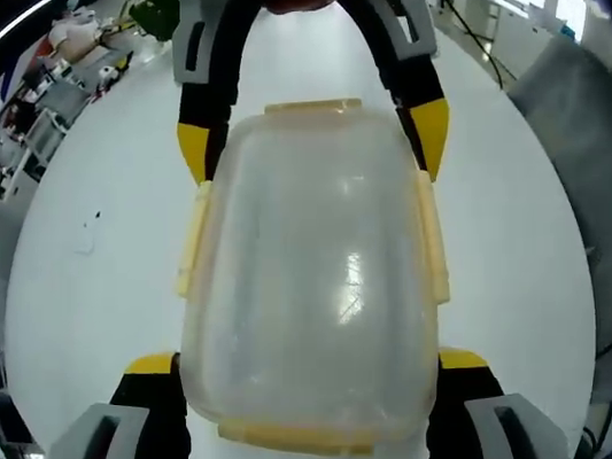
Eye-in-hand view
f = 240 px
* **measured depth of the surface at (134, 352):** 160 mm
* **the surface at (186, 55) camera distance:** 90 mm
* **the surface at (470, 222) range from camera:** 167 mm
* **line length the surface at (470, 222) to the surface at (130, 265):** 316 mm
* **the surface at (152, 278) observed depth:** 188 mm
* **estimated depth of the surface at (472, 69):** 267 mm
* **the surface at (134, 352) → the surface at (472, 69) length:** 587 mm
